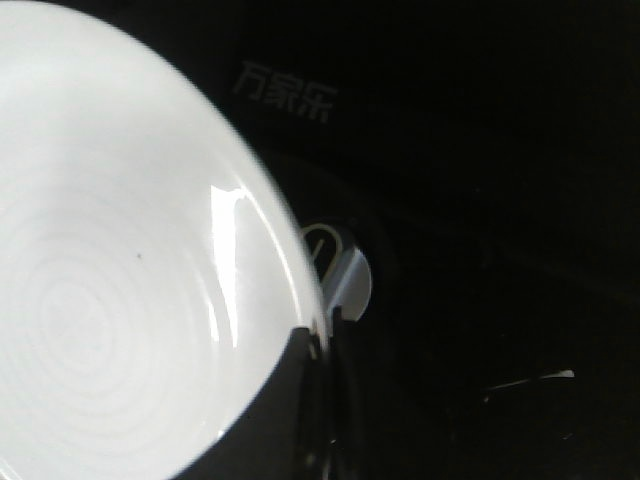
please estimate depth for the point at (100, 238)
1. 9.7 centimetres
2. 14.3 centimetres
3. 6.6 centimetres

2

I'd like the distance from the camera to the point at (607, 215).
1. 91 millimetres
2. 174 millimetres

2

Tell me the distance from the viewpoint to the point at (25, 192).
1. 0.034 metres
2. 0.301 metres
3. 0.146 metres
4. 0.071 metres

3

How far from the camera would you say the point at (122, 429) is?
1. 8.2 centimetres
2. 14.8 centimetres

2

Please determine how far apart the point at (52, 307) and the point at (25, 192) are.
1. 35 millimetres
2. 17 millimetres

1

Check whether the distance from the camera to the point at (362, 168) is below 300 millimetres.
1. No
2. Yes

2

